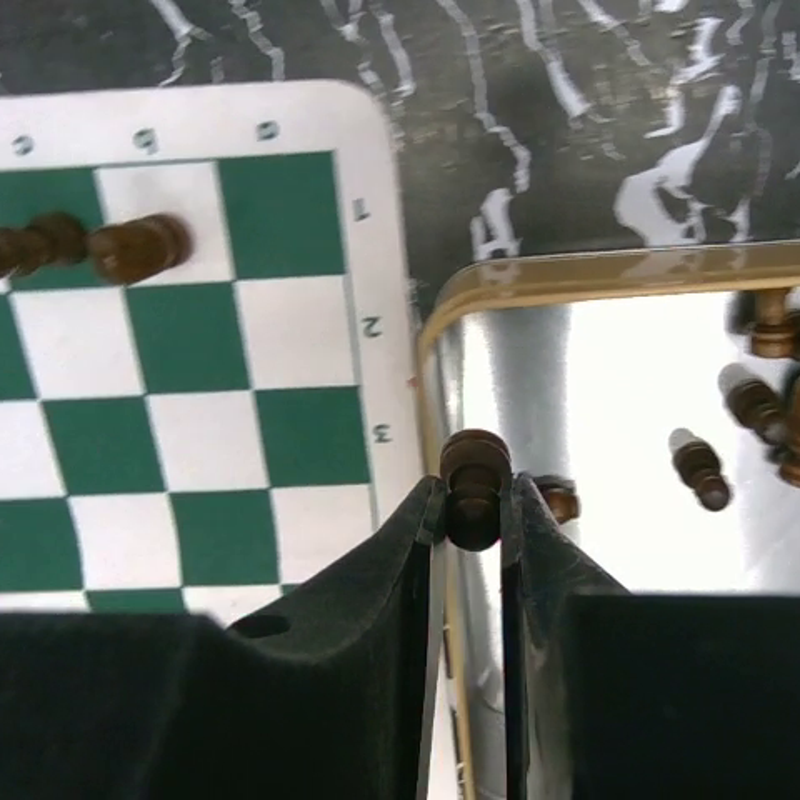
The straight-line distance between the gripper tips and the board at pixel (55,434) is 0.179 m.
